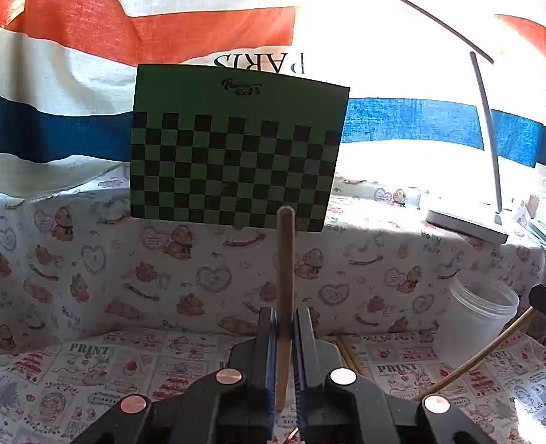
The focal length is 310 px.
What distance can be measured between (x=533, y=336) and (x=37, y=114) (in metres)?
0.855

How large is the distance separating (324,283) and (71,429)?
0.294m

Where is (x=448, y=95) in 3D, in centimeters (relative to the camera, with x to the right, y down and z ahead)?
(25.0, -18.6, 36.3)

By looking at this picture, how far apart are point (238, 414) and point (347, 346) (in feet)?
0.993

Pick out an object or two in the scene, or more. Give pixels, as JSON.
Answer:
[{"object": "pale wooden chopstick", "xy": [285, 264]}]

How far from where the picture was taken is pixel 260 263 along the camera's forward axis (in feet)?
1.000

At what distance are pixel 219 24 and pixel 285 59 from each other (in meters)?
0.118

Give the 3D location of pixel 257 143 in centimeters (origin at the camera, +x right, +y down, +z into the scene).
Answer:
(-1.2, -6.3, 24.0)

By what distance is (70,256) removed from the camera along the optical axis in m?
0.279

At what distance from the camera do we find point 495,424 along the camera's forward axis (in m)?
0.208

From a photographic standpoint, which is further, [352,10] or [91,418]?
[352,10]

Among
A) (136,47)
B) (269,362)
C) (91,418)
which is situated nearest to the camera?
(269,362)

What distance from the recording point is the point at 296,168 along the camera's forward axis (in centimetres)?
25.2

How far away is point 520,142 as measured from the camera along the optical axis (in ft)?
0.969

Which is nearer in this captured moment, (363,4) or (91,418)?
(91,418)

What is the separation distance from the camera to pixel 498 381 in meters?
0.273

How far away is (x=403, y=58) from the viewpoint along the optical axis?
350 millimetres

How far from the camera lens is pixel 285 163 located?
249 mm
